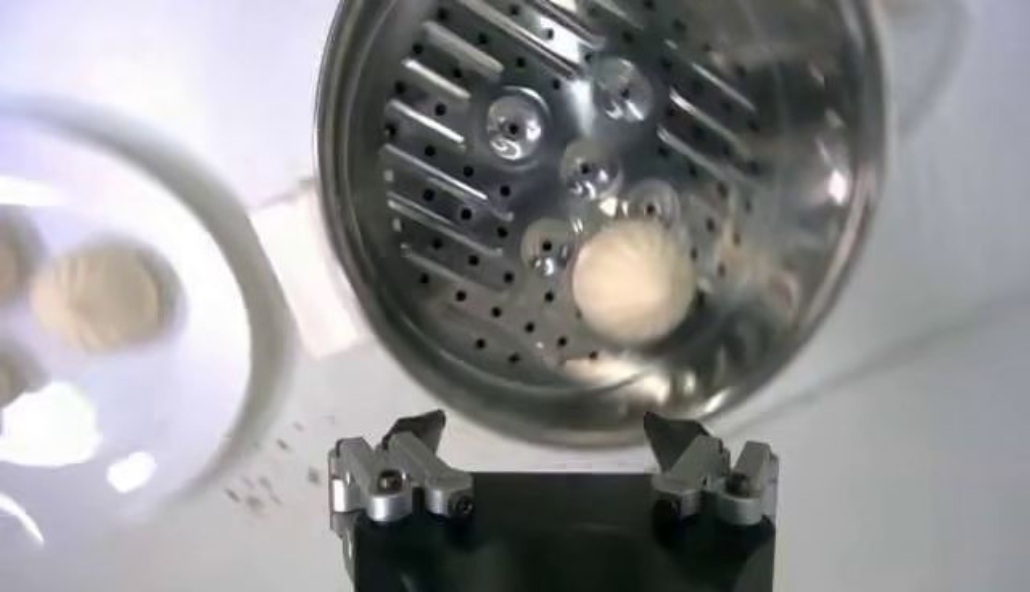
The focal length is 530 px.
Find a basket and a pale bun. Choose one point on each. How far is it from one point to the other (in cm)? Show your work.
Basket: at (469, 177), depth ≈ 31.2 cm
Pale bun: at (634, 279), depth ≈ 30.5 cm
Gap in the image plane ≈ 11.4 cm
Depth gap = 31.2 - 30.5 = 0.7 cm
Straight-line distance = sqrt(gap in the image plane^2 + depth gap^2) = sqrt(11.4^2 + 0.7^2) = 11.4 cm
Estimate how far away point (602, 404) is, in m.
0.325
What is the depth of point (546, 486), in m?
0.161
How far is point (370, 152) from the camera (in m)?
0.297
